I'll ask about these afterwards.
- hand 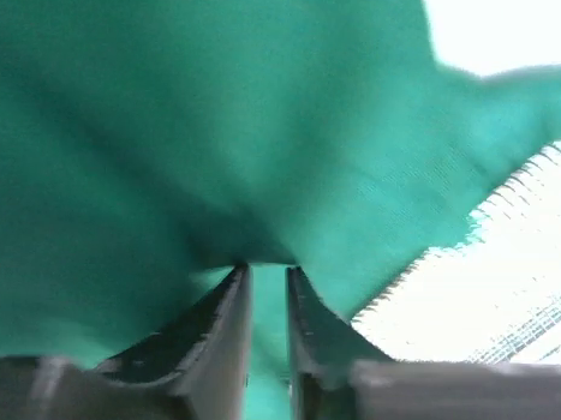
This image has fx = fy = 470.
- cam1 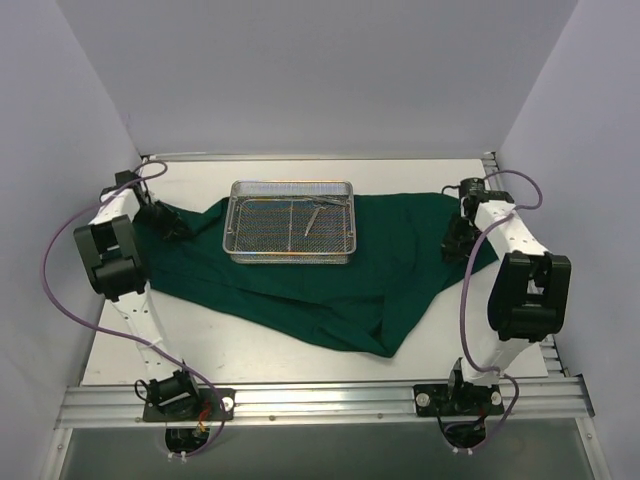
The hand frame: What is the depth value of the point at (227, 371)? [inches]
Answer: Roughly 3.6in
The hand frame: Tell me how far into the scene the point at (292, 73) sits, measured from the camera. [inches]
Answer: Roughly 4.6in
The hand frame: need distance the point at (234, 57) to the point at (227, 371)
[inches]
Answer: Roughly 2.7in
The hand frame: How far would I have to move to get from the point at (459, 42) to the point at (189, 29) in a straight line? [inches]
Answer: Roughly 3.3in
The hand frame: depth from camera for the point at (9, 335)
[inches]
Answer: Roughly 5.0in
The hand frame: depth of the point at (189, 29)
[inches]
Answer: Roughly 3.9in
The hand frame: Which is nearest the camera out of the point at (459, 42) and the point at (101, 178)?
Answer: The point at (101, 178)
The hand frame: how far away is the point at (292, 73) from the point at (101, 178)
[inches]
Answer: Roughly 2.1in
